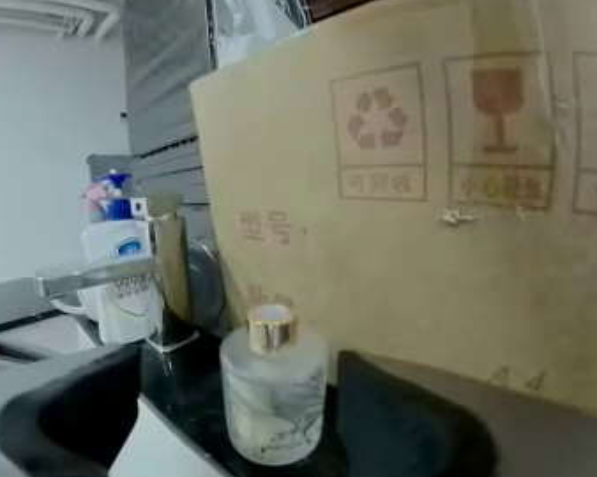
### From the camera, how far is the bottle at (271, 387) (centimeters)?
13.9cm

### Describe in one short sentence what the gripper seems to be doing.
The gripper seems to be reaching around a small frosted glass bottle to grasp it or set it down.

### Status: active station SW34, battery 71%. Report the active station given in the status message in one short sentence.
The active station is SW34.

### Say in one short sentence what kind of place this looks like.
It looks like a sink area with a faucet and a dark, shiny countertop.

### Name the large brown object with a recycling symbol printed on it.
A cardboard box

